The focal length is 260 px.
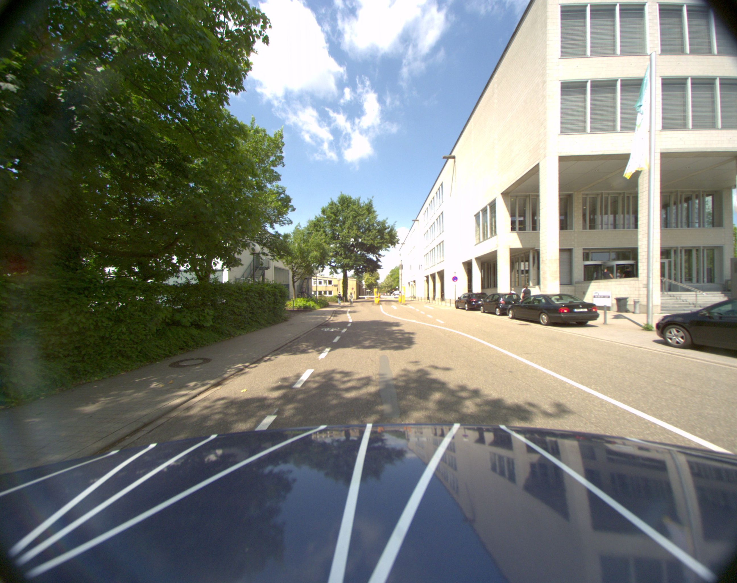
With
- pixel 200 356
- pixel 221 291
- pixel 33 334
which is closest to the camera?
pixel 33 334

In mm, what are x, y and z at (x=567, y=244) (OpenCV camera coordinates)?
(15023, -3752, 19681)

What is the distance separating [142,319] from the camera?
18.9 ft

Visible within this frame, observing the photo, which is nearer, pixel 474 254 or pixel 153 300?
pixel 153 300

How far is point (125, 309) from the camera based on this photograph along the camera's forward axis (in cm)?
524

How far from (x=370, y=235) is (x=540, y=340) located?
104ft

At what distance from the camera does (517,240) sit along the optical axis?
19.8m

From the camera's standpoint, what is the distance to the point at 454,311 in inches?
829

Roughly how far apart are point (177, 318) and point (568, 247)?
24.3m

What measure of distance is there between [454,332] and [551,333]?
3895mm

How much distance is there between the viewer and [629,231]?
771 inches

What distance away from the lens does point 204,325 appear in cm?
762

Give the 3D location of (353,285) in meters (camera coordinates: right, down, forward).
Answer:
(-4.05, -2.23, 63.14)

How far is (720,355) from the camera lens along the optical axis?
6.48 m

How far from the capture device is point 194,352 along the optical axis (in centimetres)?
719

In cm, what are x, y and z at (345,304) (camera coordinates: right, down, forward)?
(-346, 135, 3583)

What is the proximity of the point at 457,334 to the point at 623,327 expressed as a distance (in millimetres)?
7535

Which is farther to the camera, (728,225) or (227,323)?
(728,225)

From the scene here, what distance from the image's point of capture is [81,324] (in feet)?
14.7

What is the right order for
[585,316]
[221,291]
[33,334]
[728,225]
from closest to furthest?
[33,334] → [221,291] → [585,316] → [728,225]

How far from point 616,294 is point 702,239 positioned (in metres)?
10.6

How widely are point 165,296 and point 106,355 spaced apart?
1.66m

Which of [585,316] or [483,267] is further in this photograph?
[483,267]
